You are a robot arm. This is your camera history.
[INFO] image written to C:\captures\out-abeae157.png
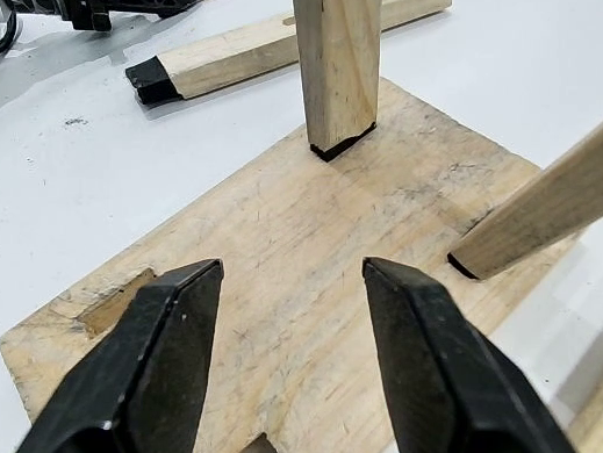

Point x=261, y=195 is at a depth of 0.182m.
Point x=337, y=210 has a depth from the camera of 0.171m.
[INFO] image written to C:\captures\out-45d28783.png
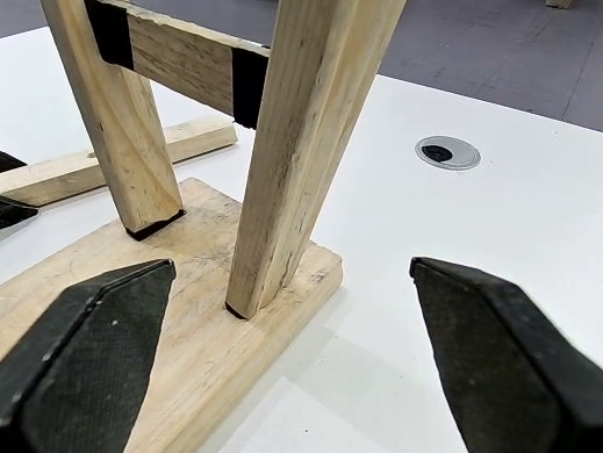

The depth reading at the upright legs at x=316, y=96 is 0.106m.
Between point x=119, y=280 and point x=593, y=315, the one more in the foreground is point x=119, y=280.
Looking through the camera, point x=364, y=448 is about 0.159m away.
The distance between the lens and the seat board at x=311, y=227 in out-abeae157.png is 0.168m.
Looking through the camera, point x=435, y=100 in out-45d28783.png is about 0.421m away.
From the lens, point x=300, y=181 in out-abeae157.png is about 0.184m away.
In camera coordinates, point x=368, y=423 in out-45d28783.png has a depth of 0.167m.
